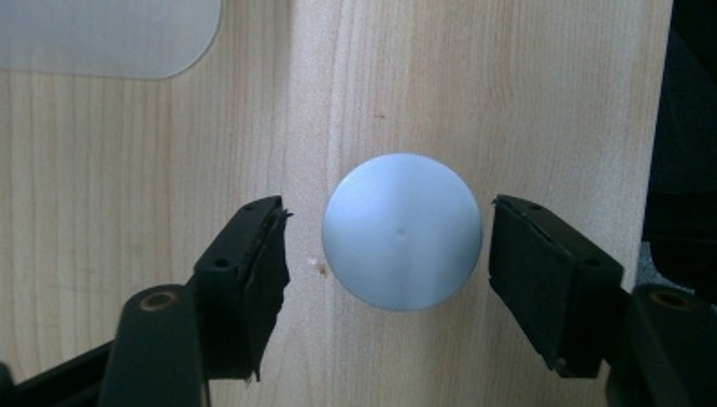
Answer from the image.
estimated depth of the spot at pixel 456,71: 5.7 inches
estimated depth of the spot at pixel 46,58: 6.6 inches
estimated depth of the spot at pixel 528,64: 5.6 inches
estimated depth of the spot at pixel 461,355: 6.0 inches
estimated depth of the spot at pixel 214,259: 2.8 inches
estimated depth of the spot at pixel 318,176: 6.1 inches
